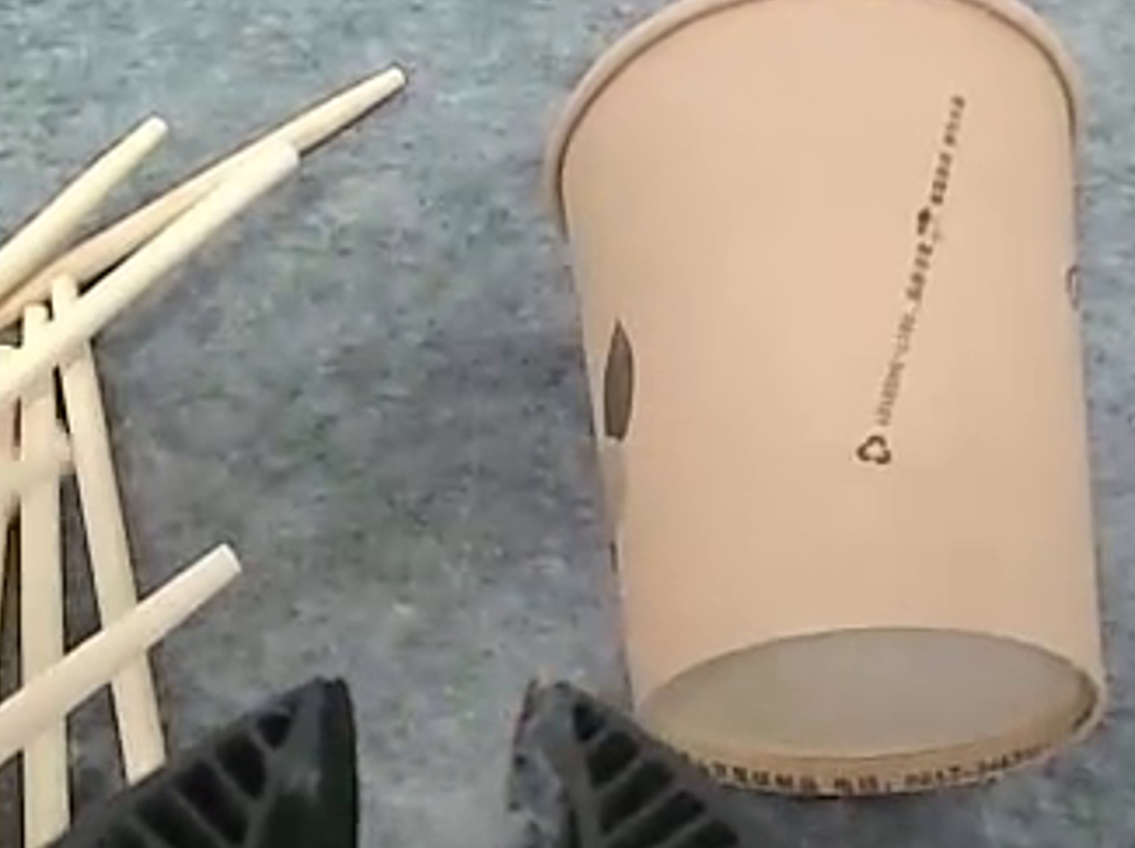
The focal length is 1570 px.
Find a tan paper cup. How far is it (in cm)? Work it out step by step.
Location: (811, 172)
Opposite edges: (590, 388), (1082, 367)
Size in pixels = sqrt((1082 - 590)**2 + (388 - 367)**2) = 492 px
Real size ~ 5.8 cm
Depth = focal length * real size / size in pixels = 1570 * 5.8 / 492 = 18.5 cm
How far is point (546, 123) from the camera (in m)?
0.282
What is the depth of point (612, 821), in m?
0.114
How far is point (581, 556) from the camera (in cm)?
22.8
